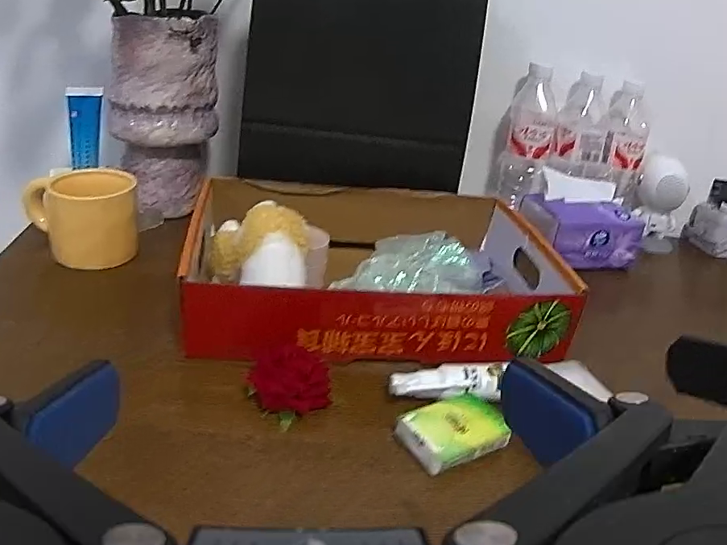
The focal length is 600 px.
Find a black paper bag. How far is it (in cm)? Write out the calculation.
Position in the image: (362, 71)
Endpoints: (245, 58), (476, 85)
Span in the image = sqrt((476 - 245)**2 + (85 - 58)**2) = 233 px
Physical span ~ 25.4 cm
Depth = focal length * physical span / span in the image = 600 * 25.4 / 233 = 65.4 cm
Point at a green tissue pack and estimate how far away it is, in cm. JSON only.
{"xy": [452, 433], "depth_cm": 36.8}
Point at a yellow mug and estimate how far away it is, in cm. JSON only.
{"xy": [92, 228], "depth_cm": 55.4}
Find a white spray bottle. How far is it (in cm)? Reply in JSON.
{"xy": [445, 382], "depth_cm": 41.6}
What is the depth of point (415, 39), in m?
0.621
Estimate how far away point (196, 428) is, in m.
0.381
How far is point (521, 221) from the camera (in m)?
0.605
